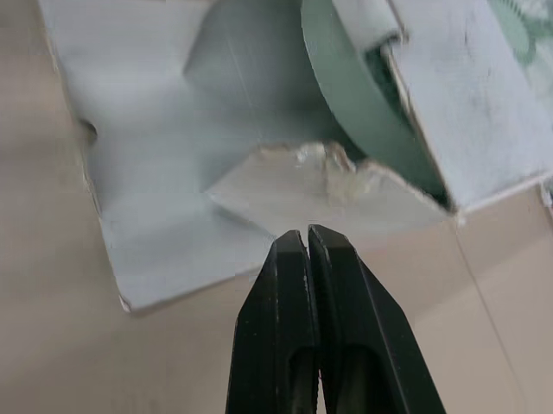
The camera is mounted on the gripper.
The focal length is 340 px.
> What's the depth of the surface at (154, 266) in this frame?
Approx. 12.9 cm
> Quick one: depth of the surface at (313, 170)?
Approx. 9.0 cm
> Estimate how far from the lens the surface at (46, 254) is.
Approx. 11.4 cm
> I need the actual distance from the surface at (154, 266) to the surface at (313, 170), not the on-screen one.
Approx. 7.6 cm
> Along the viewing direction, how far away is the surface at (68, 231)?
Approx. 11.9 cm
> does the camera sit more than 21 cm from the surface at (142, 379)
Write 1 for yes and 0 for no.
0
